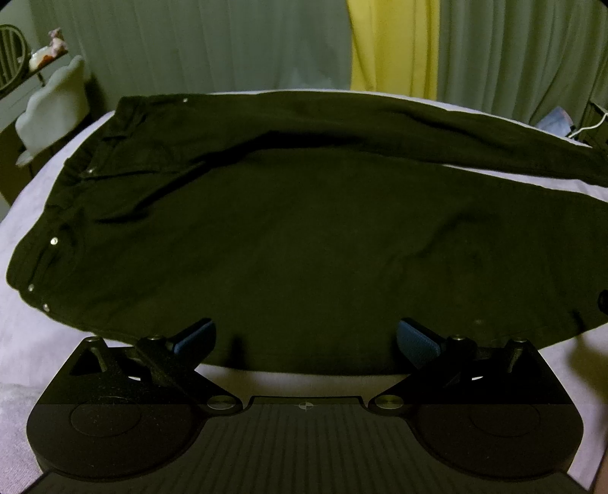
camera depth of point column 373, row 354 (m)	0.160
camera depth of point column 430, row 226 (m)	0.217
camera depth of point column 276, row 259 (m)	0.207
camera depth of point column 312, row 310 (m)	0.181
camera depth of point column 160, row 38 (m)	0.817
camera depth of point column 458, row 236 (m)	0.210
